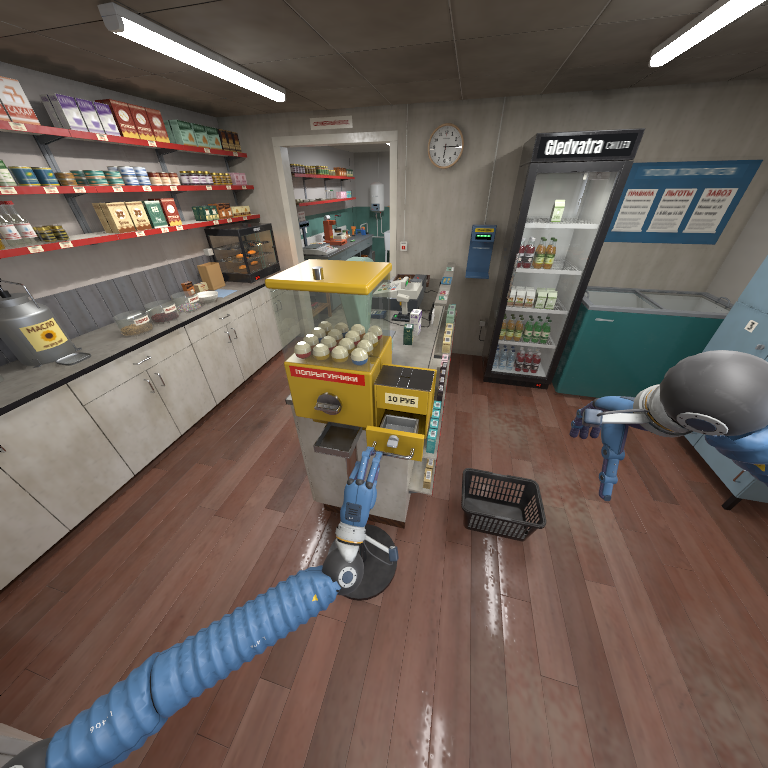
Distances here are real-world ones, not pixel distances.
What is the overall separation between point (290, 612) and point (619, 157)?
278.0 centimetres

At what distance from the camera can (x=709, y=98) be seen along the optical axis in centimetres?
202.5

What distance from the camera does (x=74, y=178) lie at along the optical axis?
169.2 cm

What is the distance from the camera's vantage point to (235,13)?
1131 millimetres

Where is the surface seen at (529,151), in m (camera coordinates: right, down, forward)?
(1.014, -1.620, 2.045)

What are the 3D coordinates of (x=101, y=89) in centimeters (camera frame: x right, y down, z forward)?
(-187.0, -195.0, 194.3)

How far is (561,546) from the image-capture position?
5.393ft

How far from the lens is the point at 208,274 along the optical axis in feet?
9.040

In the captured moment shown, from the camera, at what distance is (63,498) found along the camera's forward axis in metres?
1.623

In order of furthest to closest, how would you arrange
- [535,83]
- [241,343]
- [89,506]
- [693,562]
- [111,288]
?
[241,343] > [111,288] > [535,83] > [89,506] > [693,562]

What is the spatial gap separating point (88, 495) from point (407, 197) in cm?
329.9

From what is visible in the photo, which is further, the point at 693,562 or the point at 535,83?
the point at 535,83

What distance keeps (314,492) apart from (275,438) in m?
0.794

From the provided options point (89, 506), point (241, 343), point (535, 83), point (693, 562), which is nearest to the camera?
point (693, 562)

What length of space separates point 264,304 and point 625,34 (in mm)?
3034

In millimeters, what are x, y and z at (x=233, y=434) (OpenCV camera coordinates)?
(-1238, 416, 2415)

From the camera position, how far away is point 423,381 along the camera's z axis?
784mm

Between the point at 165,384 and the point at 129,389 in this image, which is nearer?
the point at 129,389

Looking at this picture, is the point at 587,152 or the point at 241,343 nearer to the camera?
the point at 587,152

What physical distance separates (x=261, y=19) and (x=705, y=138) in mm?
2995

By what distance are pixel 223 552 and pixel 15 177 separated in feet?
7.309

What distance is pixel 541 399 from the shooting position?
2763 mm

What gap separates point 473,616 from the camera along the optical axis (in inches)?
54.39
